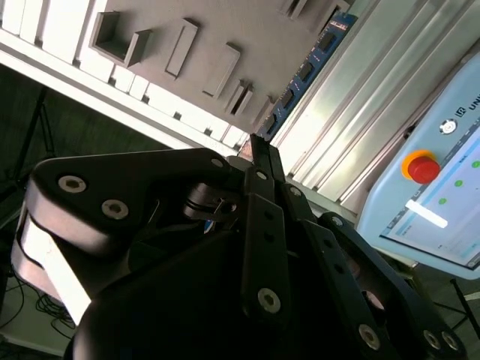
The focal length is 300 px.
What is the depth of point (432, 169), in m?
0.313
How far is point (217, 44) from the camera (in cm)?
30.0
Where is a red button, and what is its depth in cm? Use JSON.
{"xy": [424, 169], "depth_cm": 31.4}
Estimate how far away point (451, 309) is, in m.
1.511
